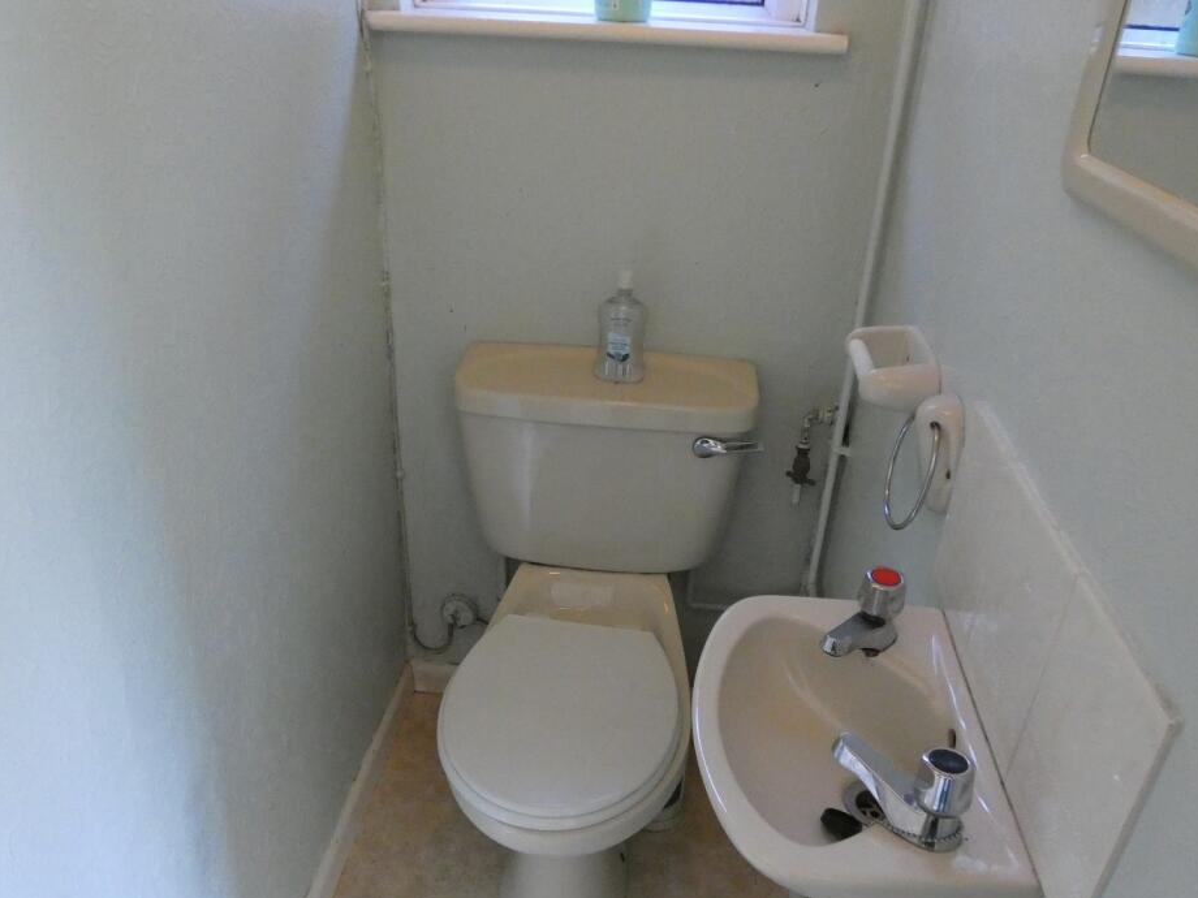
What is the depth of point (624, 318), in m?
1.47
